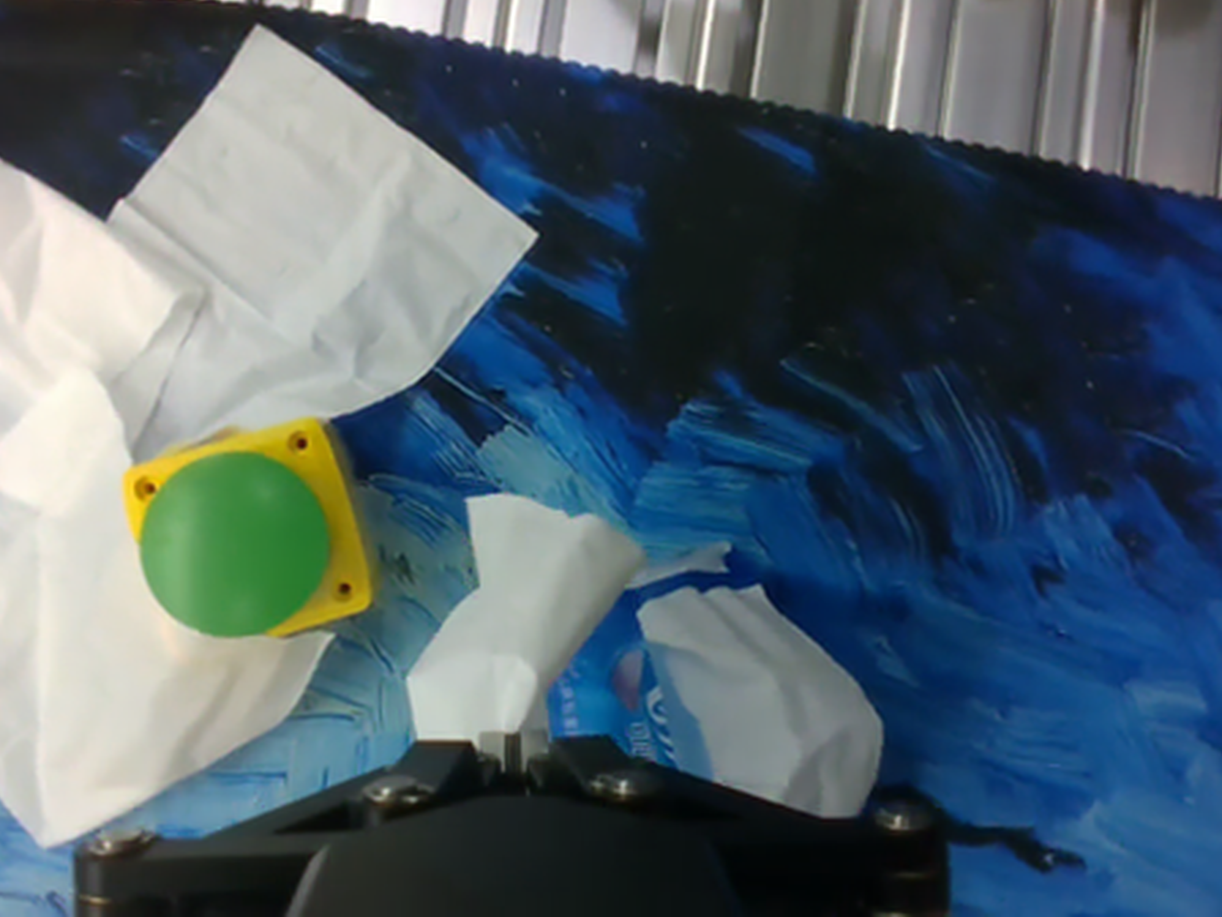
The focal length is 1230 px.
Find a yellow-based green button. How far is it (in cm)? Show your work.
Location: (233, 539)
Edges: (140, 544), (328, 544)
Apparent size = 328 − 140 = 188 px
Actual size ≈ 5.9 cm
Distance from the camera = focal length × actual size ÷ apparent size = 1230 × 5.9 ÷ 188 = 38.6 cm
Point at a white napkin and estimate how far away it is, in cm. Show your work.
Location: (789, 730)
Edges: (707, 754), (815, 642)
Apparent size = √((815 − 707)² + (754 − 642)²) = 156 px
Actual size ≈ 5.2 cm
Distance from the camera = focal length × actual size ÷ apparent size = 1230 × 5.2 ÷ 156 = 41.0 cm
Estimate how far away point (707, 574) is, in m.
0.44
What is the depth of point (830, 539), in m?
0.48
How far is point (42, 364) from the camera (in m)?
0.47
